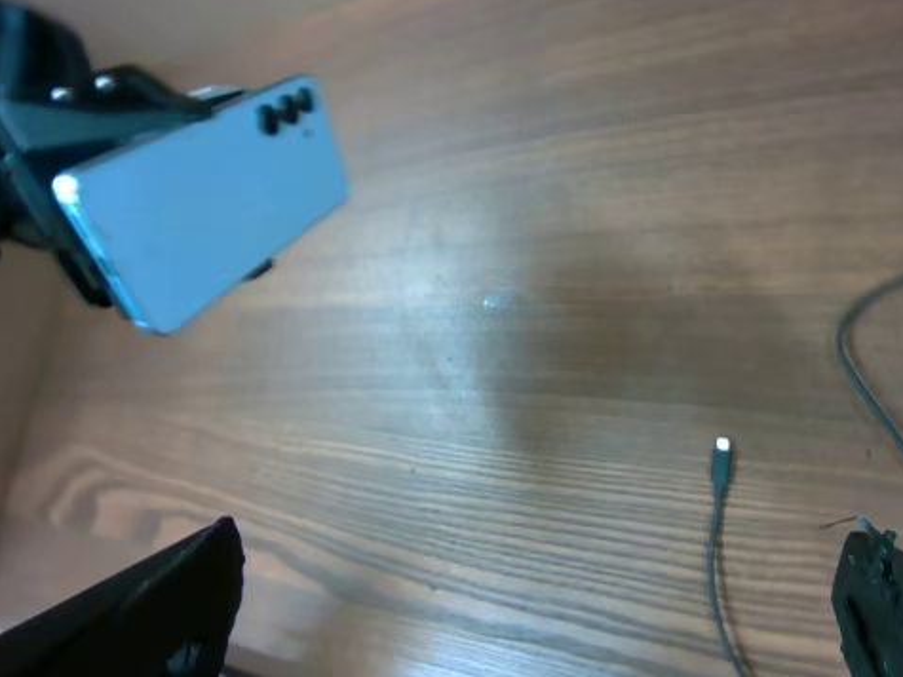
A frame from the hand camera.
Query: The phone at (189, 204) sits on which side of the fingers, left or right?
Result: Left.
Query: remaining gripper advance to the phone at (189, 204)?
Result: About 7.0 in.
